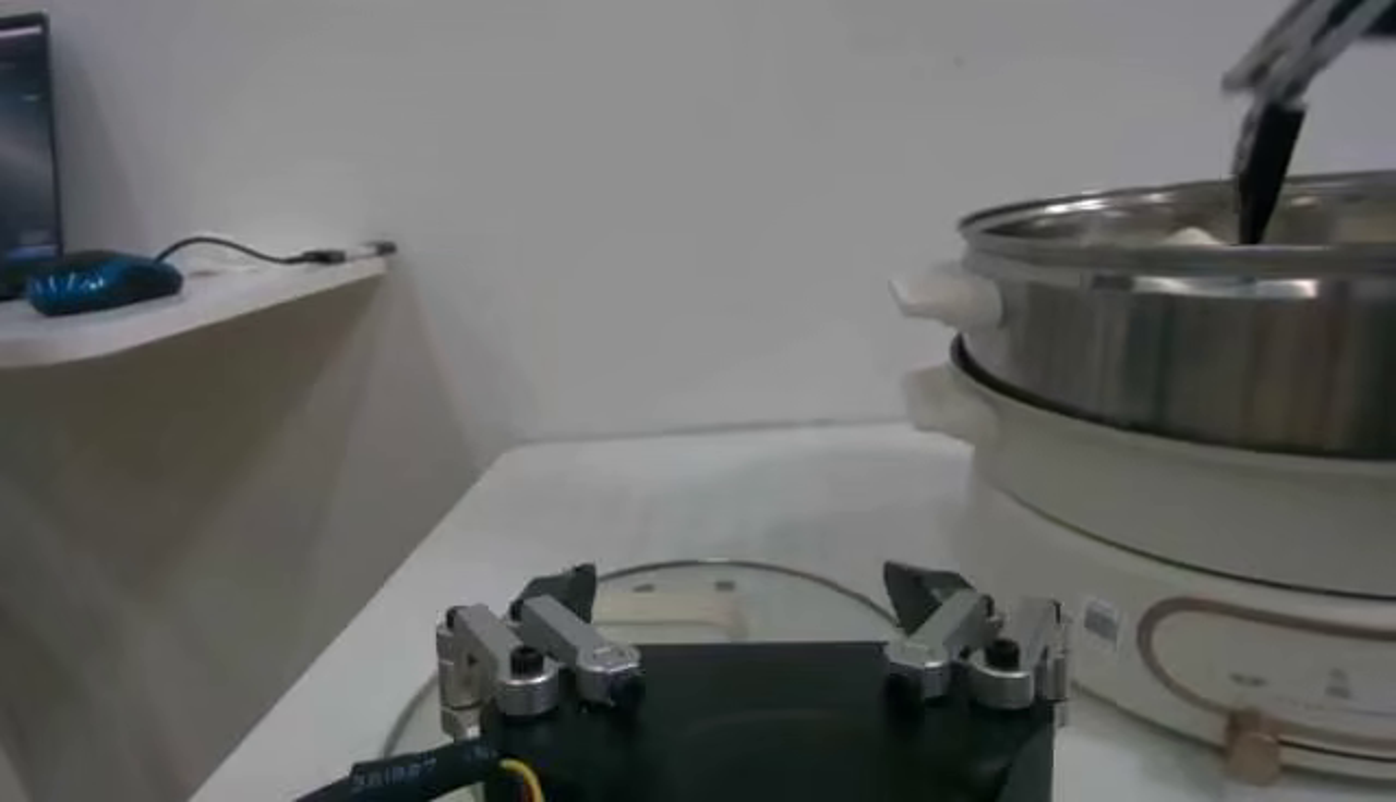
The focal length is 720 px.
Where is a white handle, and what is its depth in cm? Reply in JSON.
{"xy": [943, 293], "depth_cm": 34.7}
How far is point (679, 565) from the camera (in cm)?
48.9
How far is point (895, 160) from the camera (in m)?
0.645
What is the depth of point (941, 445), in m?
0.643
